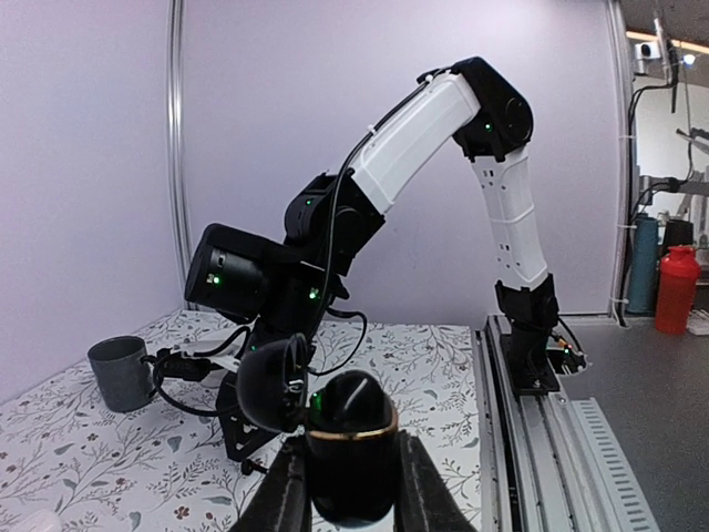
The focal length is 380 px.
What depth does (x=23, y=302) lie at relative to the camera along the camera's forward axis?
479 mm

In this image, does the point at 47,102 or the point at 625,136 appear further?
the point at 625,136

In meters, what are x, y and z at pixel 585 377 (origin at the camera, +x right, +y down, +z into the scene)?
(0.355, 0.175, 0.479)

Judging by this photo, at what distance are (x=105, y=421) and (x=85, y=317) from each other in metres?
0.29

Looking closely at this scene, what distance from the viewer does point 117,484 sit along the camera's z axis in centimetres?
30.8

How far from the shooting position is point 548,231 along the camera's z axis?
694 millimetres

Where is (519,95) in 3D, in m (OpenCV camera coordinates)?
(0.192, -0.190, 0.377)

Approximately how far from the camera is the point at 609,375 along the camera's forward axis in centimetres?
46.9

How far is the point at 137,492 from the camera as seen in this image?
302 mm

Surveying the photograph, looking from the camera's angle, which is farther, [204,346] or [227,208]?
[227,208]

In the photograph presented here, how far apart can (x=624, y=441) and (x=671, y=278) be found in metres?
0.41

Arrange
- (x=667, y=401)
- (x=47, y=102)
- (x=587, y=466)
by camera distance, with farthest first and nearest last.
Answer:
(x=47, y=102), (x=667, y=401), (x=587, y=466)

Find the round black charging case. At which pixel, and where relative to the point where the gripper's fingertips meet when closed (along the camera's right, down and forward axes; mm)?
[352, 443], offset (0, -15, -23)

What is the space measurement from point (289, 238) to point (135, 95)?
684 millimetres

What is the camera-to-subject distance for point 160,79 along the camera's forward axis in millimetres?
789

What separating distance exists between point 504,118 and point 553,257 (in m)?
0.44

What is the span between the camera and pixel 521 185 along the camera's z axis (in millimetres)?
423

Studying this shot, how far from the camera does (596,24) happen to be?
56.0 centimetres
